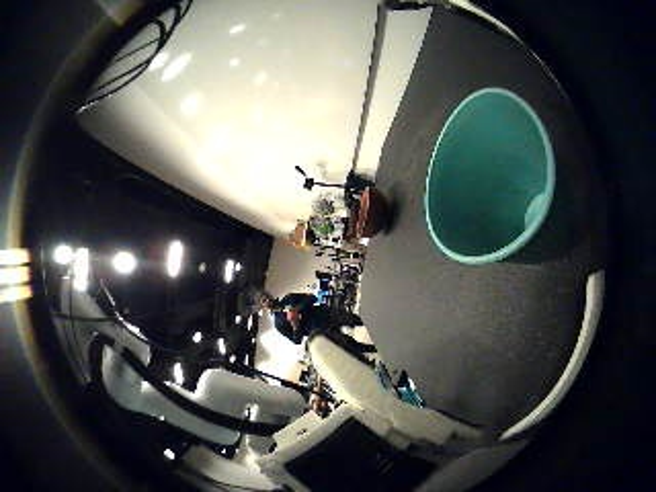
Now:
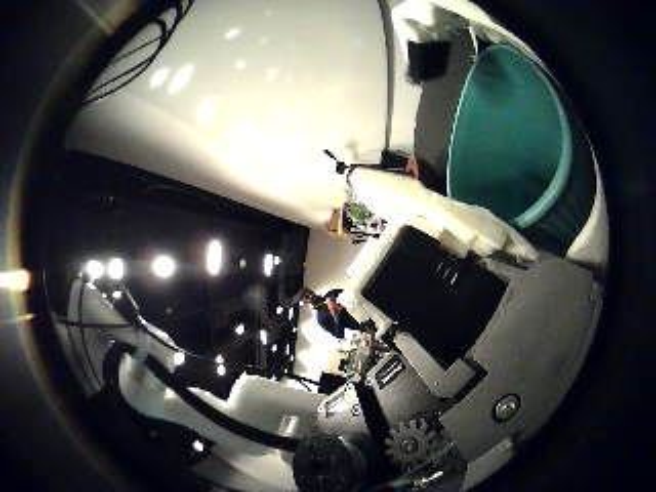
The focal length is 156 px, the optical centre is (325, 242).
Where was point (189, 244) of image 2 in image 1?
[152, 242]
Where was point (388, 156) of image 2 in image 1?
[353, 179]
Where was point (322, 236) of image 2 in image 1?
[286, 247]
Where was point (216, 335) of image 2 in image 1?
[172, 341]
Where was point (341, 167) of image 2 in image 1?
[309, 183]
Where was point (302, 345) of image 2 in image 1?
[261, 357]
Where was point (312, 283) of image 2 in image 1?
[273, 293]
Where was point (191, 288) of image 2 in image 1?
[151, 287]
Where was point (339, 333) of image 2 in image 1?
[298, 339]
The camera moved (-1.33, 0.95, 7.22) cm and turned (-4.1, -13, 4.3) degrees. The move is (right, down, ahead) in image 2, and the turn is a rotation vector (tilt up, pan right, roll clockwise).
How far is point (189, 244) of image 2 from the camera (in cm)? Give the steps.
Same point in image 1: (152, 242)
Lens distortion: too large to triangulate
Depth by eye ≈ 238.1 cm
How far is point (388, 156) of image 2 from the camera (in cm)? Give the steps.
Same point in image 1: (353, 179)
Lens distortion: too large to triangulate
Depth by eye ≈ 103.3 cm
